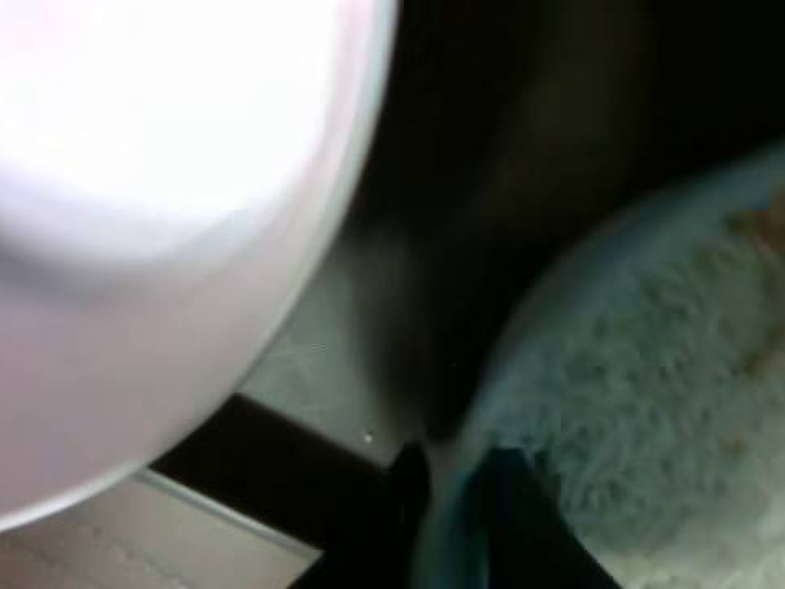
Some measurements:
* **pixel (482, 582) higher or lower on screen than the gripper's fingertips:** lower
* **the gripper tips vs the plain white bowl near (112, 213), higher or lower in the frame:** lower
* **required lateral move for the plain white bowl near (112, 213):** left
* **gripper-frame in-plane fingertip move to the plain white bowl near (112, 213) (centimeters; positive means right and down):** (-5.6, -4.7)
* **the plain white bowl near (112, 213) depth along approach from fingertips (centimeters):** 1.3
